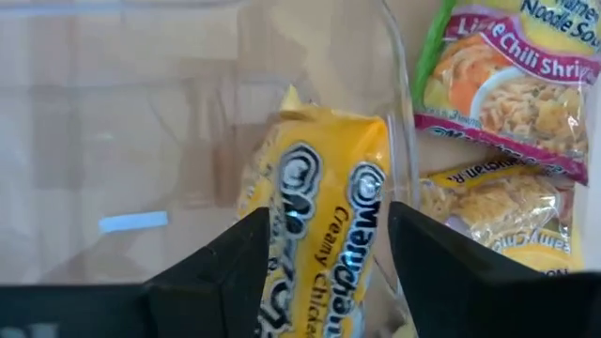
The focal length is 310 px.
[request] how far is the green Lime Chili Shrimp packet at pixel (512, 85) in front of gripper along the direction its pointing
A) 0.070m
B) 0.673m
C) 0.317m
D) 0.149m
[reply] A
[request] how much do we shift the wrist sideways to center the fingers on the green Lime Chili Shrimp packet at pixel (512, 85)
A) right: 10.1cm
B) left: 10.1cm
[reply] A
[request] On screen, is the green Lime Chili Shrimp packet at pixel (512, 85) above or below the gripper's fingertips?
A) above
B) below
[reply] A
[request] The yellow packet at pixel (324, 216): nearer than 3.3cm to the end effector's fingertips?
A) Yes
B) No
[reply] A
